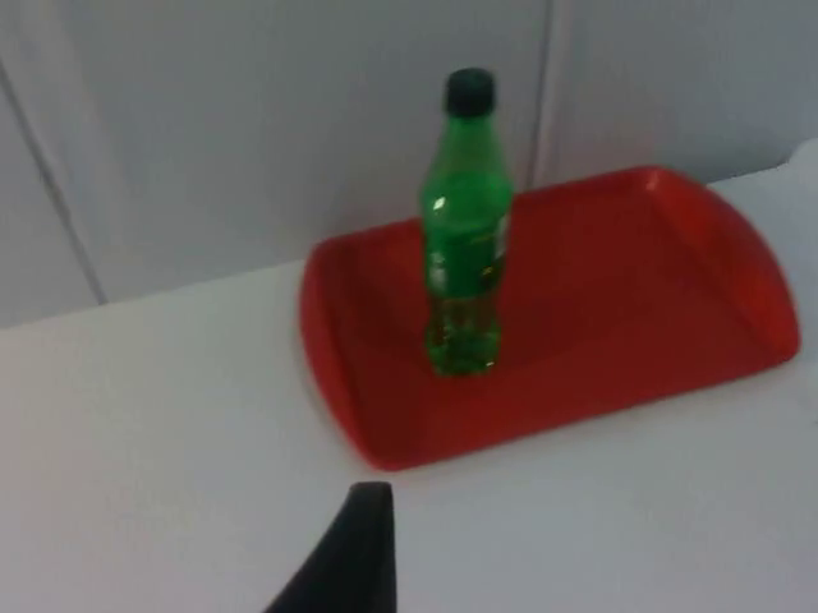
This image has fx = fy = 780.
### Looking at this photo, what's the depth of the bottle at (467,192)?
About 48.9 cm

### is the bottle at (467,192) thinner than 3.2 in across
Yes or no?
Yes

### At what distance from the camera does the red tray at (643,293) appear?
About 66.5 cm

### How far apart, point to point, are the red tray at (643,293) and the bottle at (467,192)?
About 24.5 cm

